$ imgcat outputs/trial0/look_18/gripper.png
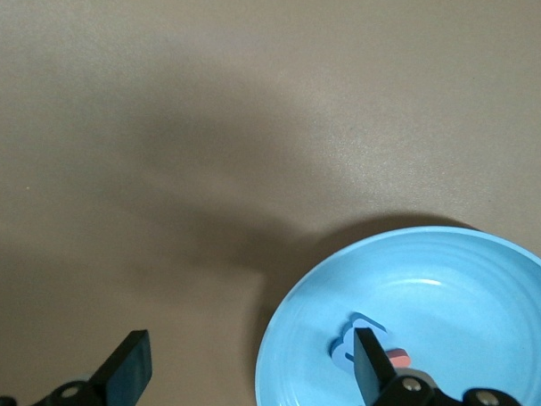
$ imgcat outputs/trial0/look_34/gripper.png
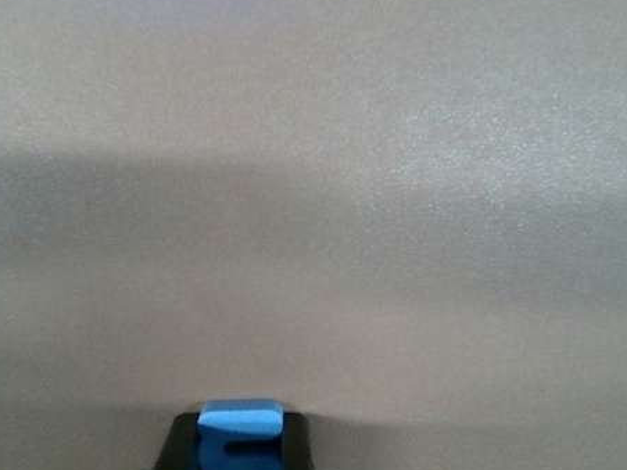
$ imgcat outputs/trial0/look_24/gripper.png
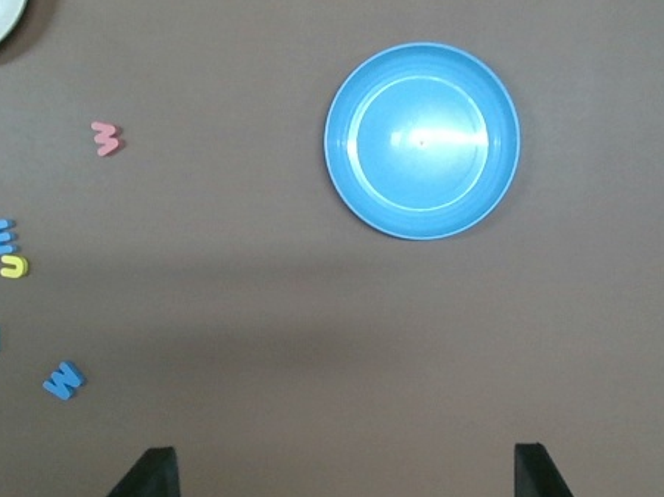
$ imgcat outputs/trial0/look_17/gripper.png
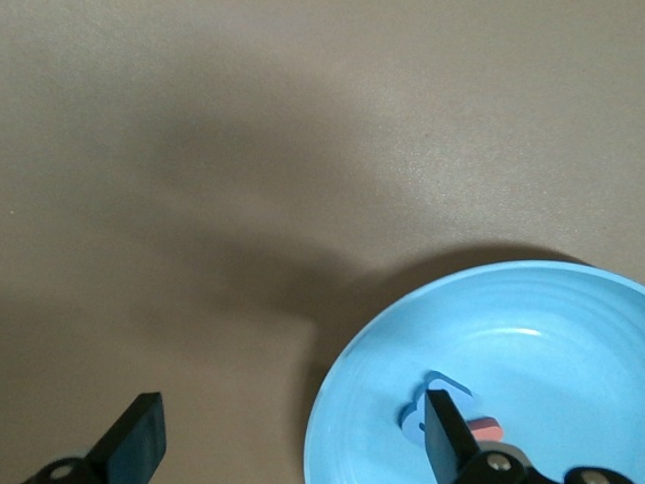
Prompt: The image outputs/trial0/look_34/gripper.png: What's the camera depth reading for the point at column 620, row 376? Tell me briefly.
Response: Looks like 162mm.

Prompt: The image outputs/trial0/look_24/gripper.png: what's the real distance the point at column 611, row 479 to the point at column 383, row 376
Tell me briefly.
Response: Approximately 281mm.

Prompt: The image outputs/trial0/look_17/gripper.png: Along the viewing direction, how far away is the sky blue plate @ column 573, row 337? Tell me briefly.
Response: Approximately 209mm.

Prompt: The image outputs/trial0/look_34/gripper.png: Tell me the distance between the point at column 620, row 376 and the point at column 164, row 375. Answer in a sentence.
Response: That's roughly 134mm.

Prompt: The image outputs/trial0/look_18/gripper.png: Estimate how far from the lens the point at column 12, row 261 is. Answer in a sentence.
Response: The depth is 227mm.

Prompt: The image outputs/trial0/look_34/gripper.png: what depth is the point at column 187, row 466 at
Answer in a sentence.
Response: It's 131mm away.

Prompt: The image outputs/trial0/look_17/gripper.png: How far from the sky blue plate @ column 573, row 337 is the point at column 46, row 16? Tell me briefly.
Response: About 286mm.

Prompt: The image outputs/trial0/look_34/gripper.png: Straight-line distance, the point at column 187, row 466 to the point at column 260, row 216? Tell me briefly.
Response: Around 68mm, point to point.

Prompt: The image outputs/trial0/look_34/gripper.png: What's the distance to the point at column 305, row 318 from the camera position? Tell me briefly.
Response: 154mm.

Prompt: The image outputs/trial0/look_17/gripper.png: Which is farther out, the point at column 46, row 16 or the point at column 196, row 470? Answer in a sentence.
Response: The farther one is the point at column 196, row 470.

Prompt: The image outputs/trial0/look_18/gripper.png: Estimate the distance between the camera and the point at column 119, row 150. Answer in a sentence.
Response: It's 211mm away.

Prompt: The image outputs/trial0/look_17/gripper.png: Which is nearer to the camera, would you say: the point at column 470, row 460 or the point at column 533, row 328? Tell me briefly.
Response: Closer: the point at column 470, row 460

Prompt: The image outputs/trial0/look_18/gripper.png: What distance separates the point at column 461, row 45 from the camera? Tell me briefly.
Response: Depth: 189mm.

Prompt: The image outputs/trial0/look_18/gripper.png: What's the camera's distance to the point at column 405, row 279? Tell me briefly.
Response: About 209mm from the camera.

